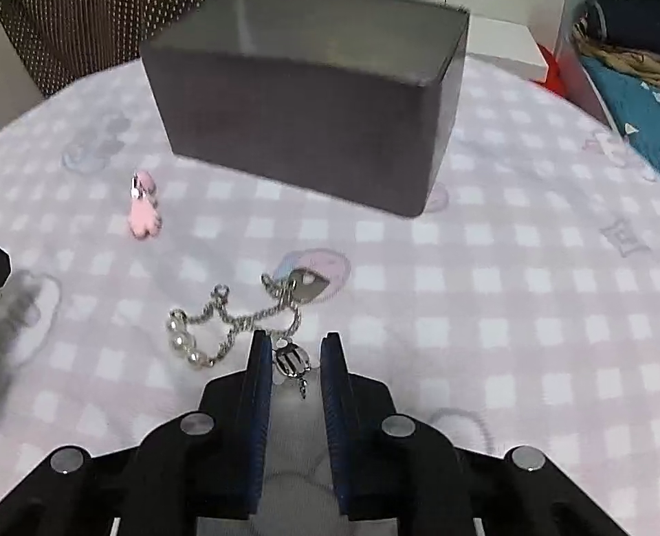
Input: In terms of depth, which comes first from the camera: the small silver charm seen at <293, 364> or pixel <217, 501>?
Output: pixel <217, 501>
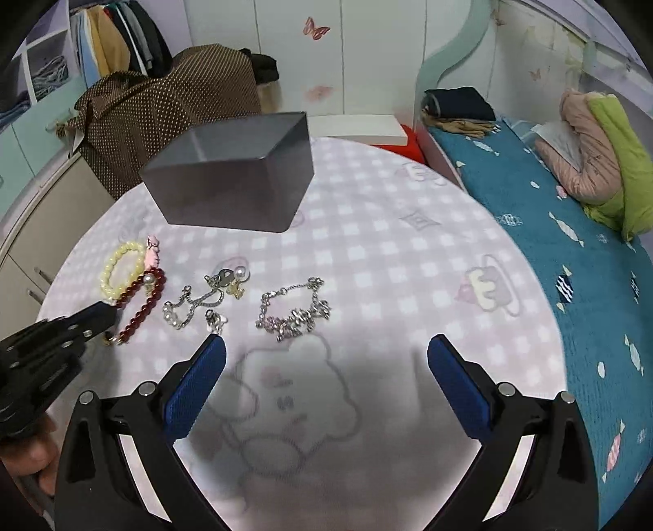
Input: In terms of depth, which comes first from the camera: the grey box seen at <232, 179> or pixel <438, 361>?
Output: pixel <438, 361>
